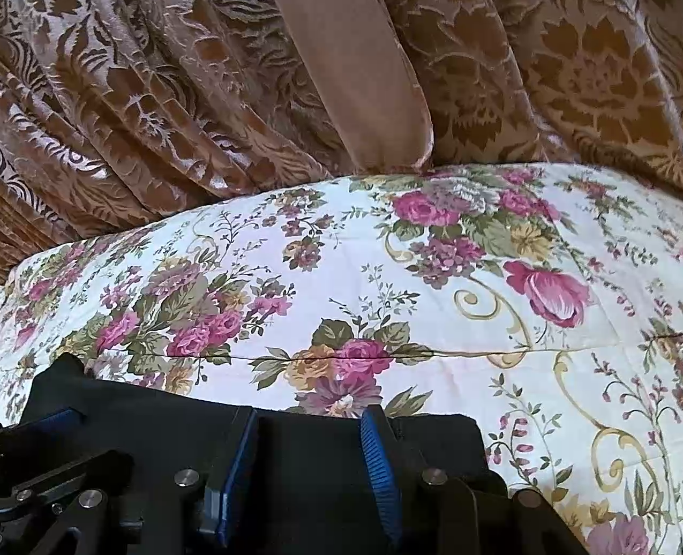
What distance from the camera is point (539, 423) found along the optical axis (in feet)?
0.425

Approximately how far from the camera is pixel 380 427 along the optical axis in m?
0.102

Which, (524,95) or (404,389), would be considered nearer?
(404,389)

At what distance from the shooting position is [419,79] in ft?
1.041

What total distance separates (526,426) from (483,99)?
13.67 inches

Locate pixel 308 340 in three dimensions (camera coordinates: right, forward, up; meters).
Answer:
(-0.020, 0.195, -0.038)

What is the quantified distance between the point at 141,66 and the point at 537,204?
462 mm

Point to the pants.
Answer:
(317, 435)

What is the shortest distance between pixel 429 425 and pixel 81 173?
1.764 ft

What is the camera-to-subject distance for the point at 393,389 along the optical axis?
0.161 m

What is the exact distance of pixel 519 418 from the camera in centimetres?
13.5

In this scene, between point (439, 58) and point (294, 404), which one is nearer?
point (294, 404)

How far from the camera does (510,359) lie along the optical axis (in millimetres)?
162

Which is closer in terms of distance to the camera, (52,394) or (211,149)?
(52,394)

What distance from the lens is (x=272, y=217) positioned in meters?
0.330

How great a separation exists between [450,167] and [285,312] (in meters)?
0.278

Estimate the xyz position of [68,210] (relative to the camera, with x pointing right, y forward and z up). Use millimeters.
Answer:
(-487, 440, 147)

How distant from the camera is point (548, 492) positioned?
0.102 m
